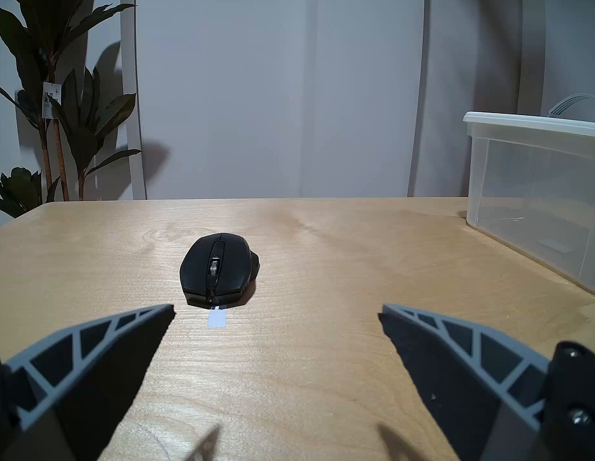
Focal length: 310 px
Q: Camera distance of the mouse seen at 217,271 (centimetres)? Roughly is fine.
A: ~26 centimetres
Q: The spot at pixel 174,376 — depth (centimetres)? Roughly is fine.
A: ~18 centimetres
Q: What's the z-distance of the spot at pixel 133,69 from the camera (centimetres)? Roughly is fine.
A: ~127 centimetres
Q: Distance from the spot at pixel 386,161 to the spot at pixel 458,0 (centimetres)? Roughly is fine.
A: ~103 centimetres
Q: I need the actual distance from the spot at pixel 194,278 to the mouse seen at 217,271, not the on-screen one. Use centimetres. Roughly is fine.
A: ~2 centimetres
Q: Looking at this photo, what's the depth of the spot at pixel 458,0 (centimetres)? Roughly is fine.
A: ~148 centimetres
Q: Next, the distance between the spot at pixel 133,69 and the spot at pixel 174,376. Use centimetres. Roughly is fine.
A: ~151 centimetres
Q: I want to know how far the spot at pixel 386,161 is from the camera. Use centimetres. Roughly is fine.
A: ~149 centimetres
